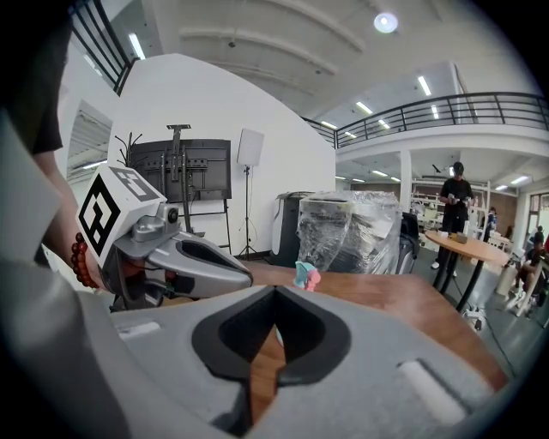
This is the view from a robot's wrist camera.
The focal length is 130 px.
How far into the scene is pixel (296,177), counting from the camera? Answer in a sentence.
Relative to the camera, pixel (296,177) sits at a depth of 1.91 m.
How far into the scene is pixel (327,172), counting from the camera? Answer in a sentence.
Relative to the camera, pixel (327,172) sits at a depth of 2.30 m.
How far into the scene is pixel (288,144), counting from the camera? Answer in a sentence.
Relative to the camera, pixel (288,144) sits at a depth of 1.76 m.
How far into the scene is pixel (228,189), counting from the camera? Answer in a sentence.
Relative to the camera, pixel (228,189) sits at a depth of 1.33 m.
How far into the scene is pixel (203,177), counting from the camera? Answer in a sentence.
Relative to the camera, pixel (203,177) sits at a depth of 1.18 m.
